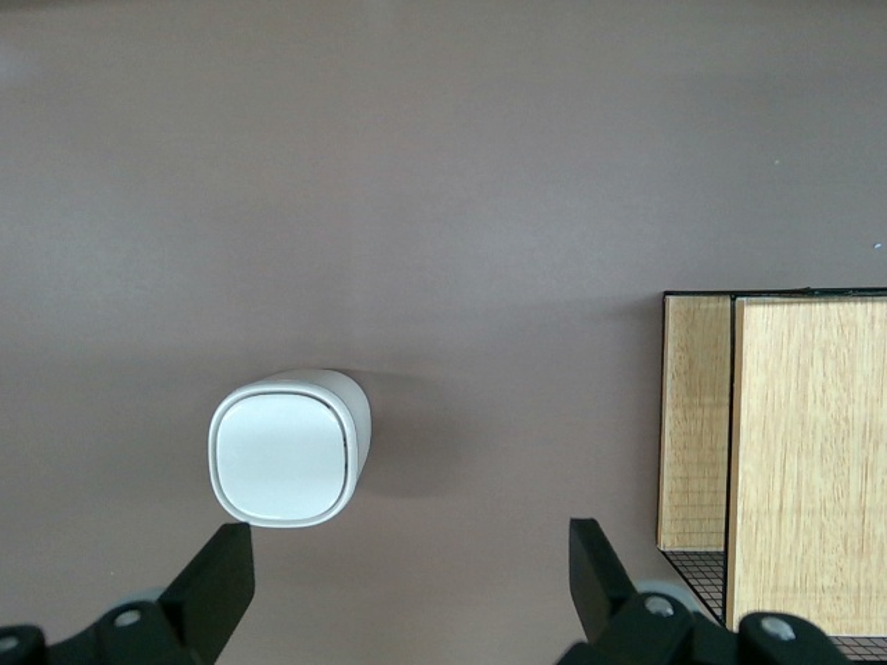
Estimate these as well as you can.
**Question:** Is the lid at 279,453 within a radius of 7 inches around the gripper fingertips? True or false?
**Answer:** False

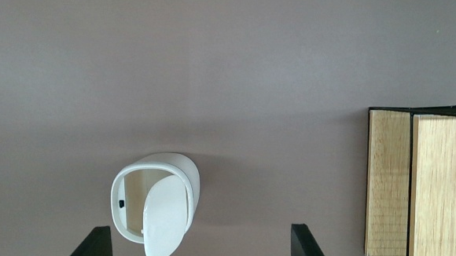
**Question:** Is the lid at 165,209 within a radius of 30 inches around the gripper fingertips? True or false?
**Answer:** True

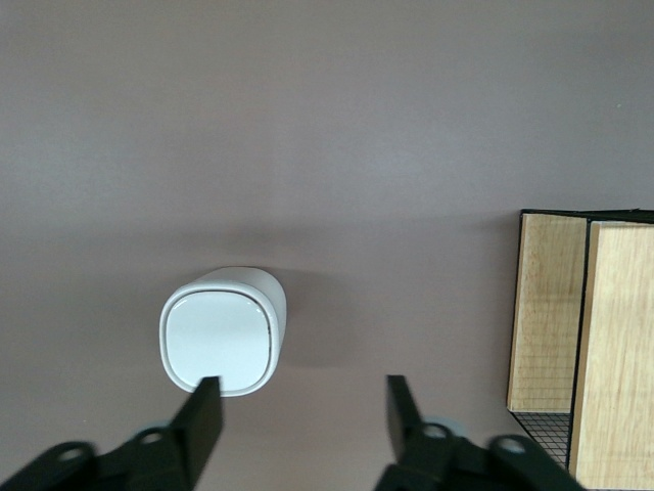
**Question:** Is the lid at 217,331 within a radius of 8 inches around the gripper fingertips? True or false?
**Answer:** False

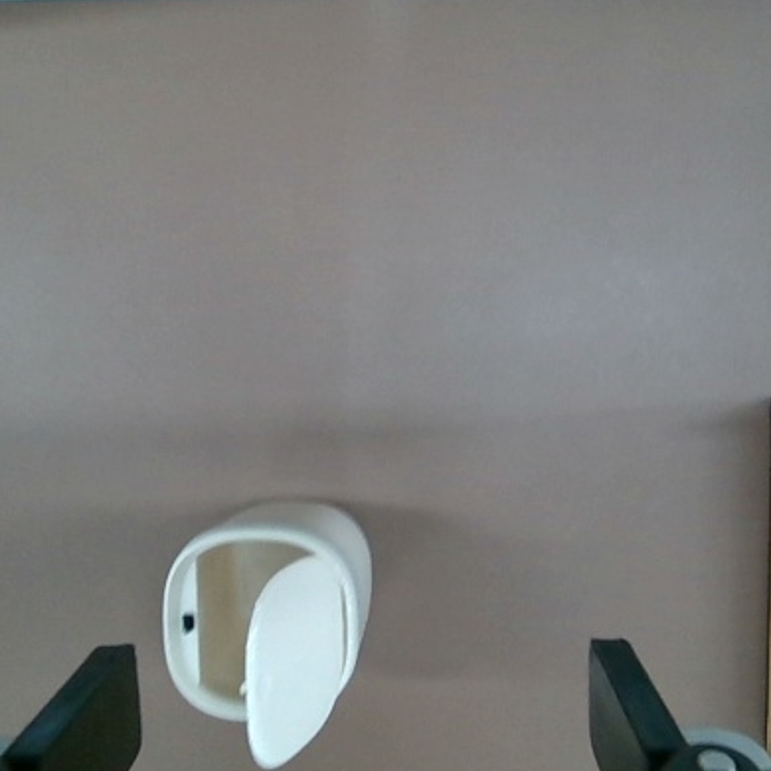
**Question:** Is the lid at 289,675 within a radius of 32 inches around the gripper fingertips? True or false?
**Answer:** True

